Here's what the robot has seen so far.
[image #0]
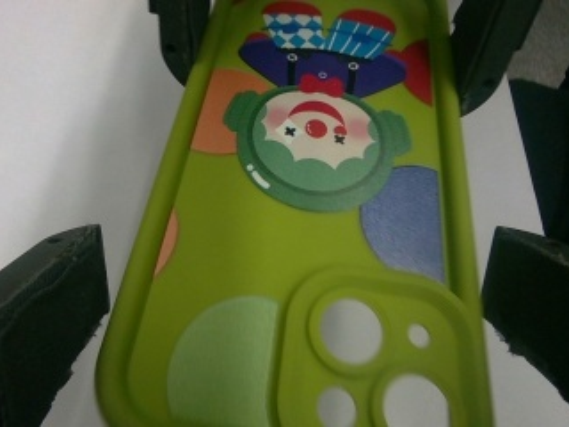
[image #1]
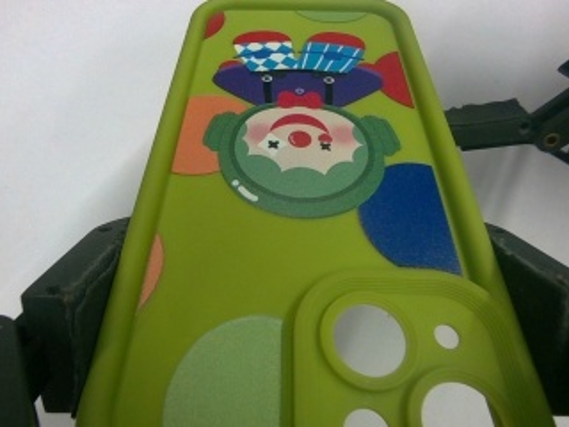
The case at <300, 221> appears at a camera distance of 78 mm.
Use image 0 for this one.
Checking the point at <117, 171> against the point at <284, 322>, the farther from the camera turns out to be the point at <117, 171>.
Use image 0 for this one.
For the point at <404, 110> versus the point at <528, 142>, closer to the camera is the point at <404, 110>.
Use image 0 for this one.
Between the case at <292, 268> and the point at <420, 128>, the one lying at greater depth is the point at <420, 128>.
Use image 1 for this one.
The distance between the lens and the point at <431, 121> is 94 mm.
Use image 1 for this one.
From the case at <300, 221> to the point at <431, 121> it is 42 mm.
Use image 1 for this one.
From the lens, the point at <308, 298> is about 69 mm away.
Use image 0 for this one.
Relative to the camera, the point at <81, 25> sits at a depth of 221 mm.
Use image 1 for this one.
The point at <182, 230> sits 77 mm from the camera.
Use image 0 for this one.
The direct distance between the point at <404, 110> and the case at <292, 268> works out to 53 mm.
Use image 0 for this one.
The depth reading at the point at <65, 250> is 82 mm.
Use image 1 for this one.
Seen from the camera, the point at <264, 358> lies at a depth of 64 mm.
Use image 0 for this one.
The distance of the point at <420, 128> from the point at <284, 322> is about 65 mm.
